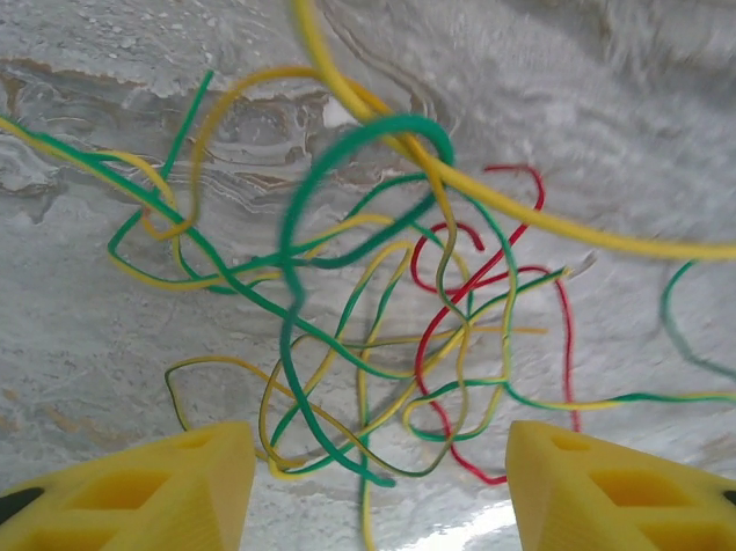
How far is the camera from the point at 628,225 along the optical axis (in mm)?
258

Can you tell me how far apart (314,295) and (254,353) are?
0.034 m

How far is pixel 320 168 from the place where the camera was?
20.5 cm

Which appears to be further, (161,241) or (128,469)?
(161,241)

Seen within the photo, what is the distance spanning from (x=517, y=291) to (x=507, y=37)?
0.153m

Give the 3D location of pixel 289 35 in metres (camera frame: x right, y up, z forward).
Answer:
(-0.038, 0.117, 0.220)

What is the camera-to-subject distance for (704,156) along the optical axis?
29.2 centimetres

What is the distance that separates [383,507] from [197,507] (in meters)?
0.132

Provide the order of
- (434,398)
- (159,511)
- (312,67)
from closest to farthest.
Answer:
1. (159,511)
2. (434,398)
3. (312,67)

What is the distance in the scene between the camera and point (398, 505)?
0.603 feet

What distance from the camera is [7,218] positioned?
0.167 metres

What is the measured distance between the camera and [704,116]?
302mm

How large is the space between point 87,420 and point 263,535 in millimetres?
76

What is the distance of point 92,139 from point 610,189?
263 millimetres

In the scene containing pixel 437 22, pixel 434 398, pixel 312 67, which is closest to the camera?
pixel 434 398

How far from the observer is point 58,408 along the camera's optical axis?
0.158 meters

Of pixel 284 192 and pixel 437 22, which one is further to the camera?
pixel 437 22

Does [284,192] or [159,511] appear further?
[284,192]

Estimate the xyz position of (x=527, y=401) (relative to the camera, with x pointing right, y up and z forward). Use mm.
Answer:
(75, -59, 212)

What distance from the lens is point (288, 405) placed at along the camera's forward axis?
0.592ft

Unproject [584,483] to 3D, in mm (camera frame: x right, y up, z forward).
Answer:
(32, -30, 65)

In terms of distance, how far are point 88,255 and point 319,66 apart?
0.132 metres

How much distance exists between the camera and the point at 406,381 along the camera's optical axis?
197 millimetres
